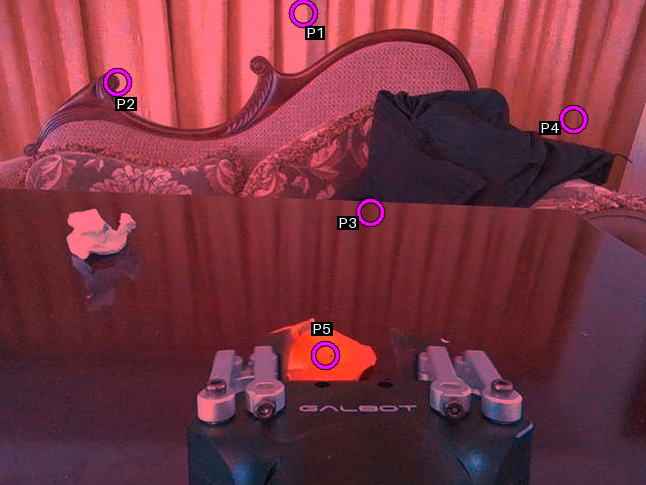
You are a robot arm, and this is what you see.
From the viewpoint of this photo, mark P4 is 2.13 metres away.
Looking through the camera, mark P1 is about 1.89 metres away.
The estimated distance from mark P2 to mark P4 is 2.09 metres.
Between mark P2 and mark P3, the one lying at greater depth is mark P2.
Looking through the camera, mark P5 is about 0.22 metres away.
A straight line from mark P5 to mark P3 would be 0.25 metres long.
